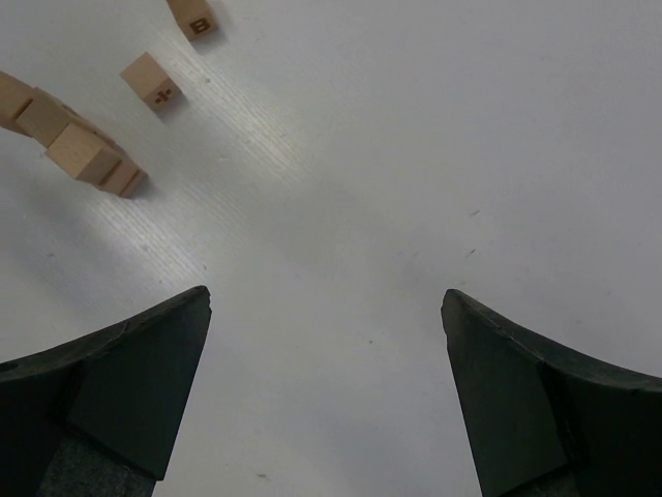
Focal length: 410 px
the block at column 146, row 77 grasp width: 28 mm
